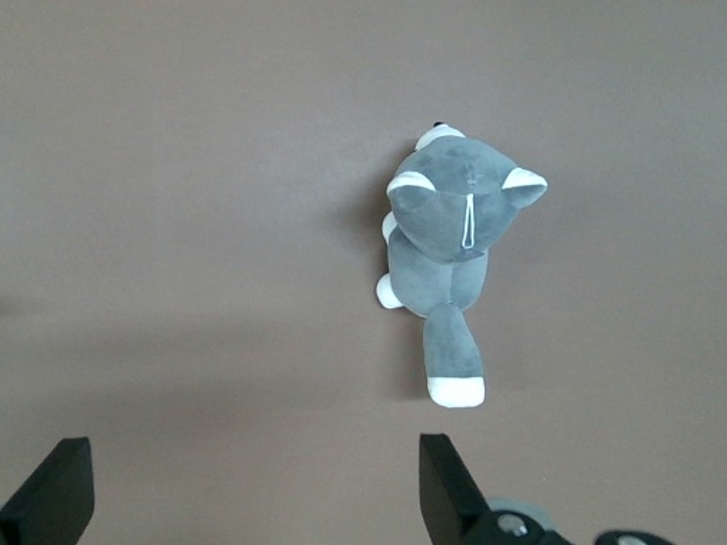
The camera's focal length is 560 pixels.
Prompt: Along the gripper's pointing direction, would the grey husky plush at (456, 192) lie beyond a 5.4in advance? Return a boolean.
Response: True

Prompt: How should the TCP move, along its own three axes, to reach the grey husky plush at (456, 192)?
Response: Right by 15.5cm, up by 6.5cm and forward by 32.5cm.

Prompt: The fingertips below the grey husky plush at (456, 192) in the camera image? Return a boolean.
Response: True.

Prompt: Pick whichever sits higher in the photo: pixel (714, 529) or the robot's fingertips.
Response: The robot's fingertips.

